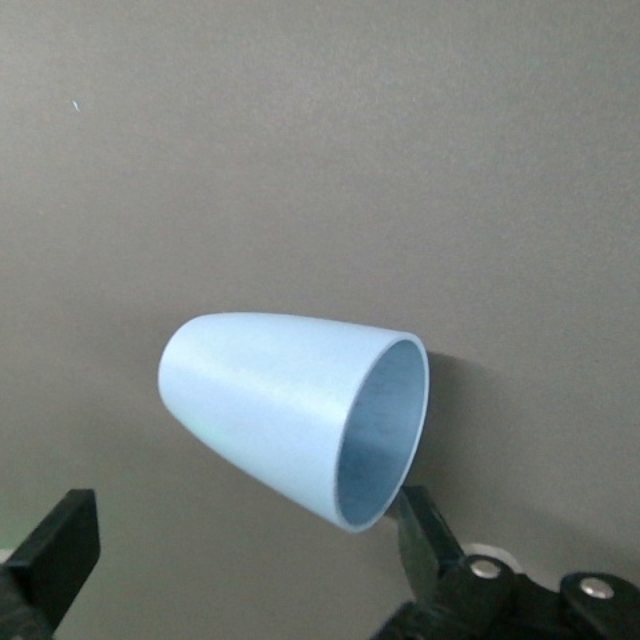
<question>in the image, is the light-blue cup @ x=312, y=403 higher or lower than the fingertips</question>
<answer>higher</answer>
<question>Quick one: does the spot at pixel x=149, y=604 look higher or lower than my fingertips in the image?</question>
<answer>lower</answer>
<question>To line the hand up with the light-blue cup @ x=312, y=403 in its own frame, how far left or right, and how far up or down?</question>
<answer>right: 2.0 centimetres / up: 3.6 centimetres</answer>
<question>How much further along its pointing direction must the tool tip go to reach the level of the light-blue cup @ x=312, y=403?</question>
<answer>1.0 centimetres</answer>
